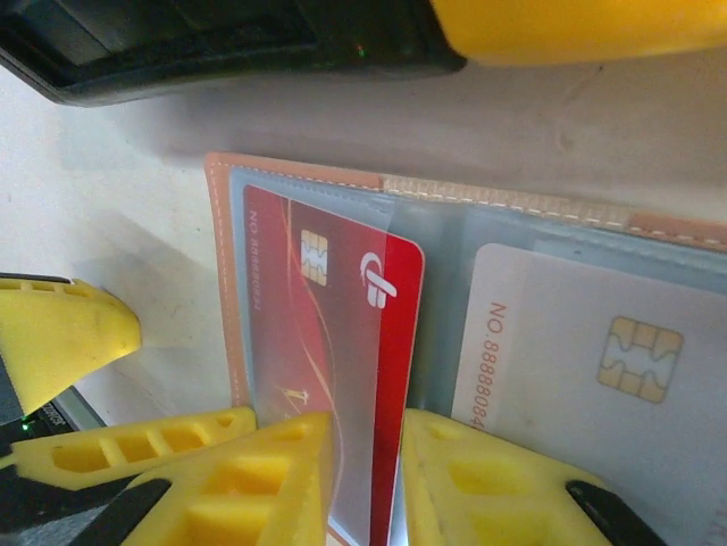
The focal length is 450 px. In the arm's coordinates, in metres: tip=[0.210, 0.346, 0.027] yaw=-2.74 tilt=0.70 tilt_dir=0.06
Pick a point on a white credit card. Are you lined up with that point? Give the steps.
White credit card: pixel (568, 364)
Spot straight below the gripper: (383, 420)
Offset right in the picture ≈ 0.035 m
Offset up in the picture ≈ 0.023 m
Picture right, in the arm's axes = (cos(yaw), sin(yaw)) = (cos(-2.74), sin(-2.74)) = (-0.920, -0.391)
Picture up, in the arm's axes = (-sin(yaw), cos(yaw)) = (0.391, -0.920)
Move = offset right · picture right + offset up · picture up = 0.035 · (-0.920, -0.391) + 0.023 · (0.391, -0.920) = (-0.023, -0.035) m
New position = tip + move = (0.210, 0.346) + (-0.023, -0.035) = (0.187, 0.311) m
Distance to move = √((-0.023)² + (-0.035)²) = 0.042 m
Lined up (within 0.02 m)? 0.042 ≥ 0.02, so no
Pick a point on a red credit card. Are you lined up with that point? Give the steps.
Red credit card: pixel (329, 319)
Spot straight below the gripper: (383, 420)
Offset right in the picture ≈ -0.016 m
Offset up in the picture ≈ 0.020 m
Picture right, in the arm's axes = (cos(yaw), sin(yaw)) = (cos(-2.74), sin(-2.74)) = (-0.920, -0.391)
Picture up, in the arm's axes = (-sin(yaw), cos(yaw)) = (0.391, -0.920)
Move = offset right · picture right + offset up · picture up = -0.016 · (-0.920, -0.391) + 0.020 · (0.391, -0.920) = (0.023, -0.012) m
New position = tip + move = (0.210, 0.346) + (0.023, -0.012) = (0.233, 0.334) m
Distance to move = √(0.023² + (-0.012)²) = 0.026 m
Lined up (within 0.02 m)? 0.026 ≥ 0.02, so no
